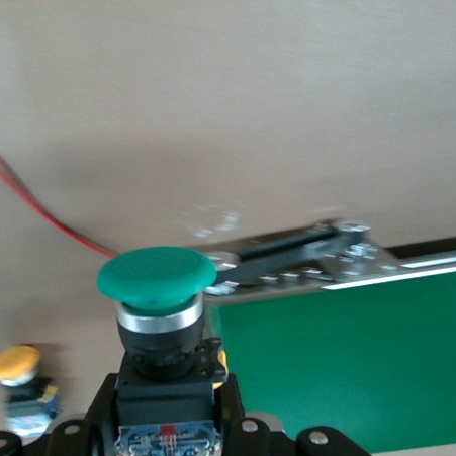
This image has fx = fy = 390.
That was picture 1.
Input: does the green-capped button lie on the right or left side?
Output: left
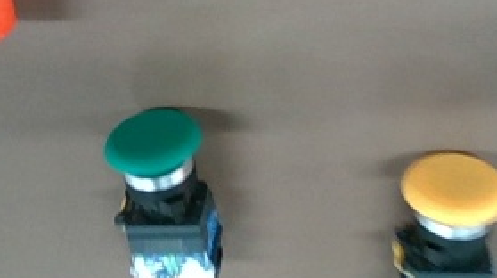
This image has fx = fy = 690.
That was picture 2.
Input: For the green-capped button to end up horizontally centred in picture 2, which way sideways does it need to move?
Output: right
